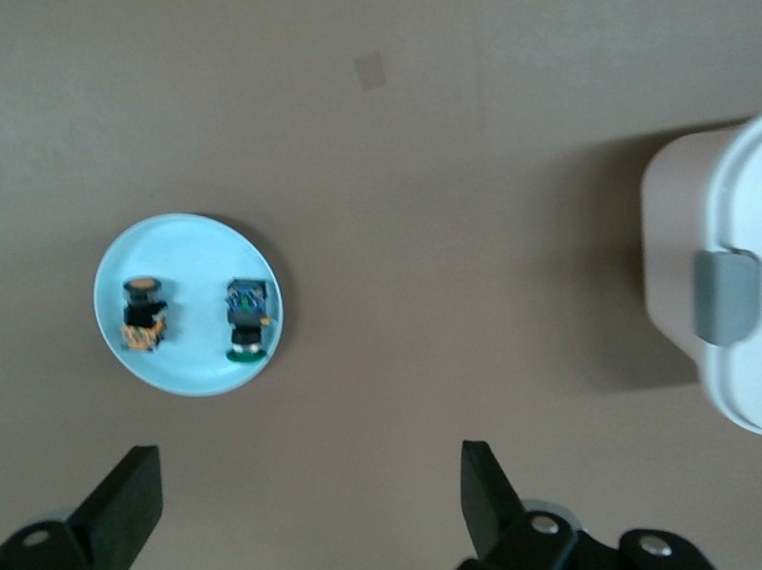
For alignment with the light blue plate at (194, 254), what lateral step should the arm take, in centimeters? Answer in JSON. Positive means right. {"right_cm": -13.9}
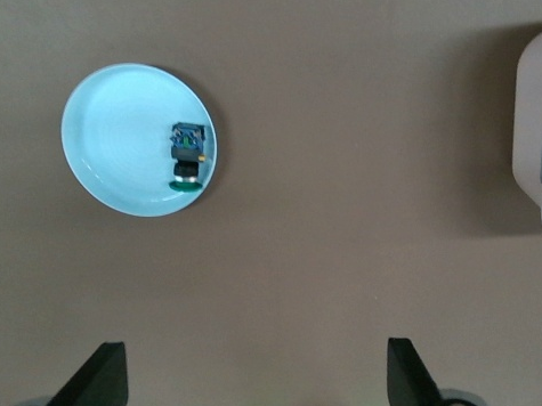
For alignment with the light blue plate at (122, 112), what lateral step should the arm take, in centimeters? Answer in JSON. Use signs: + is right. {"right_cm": -18.8}
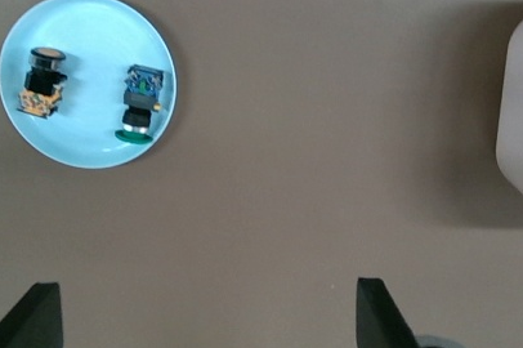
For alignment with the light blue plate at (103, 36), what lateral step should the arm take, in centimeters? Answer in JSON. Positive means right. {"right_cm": -13.7}
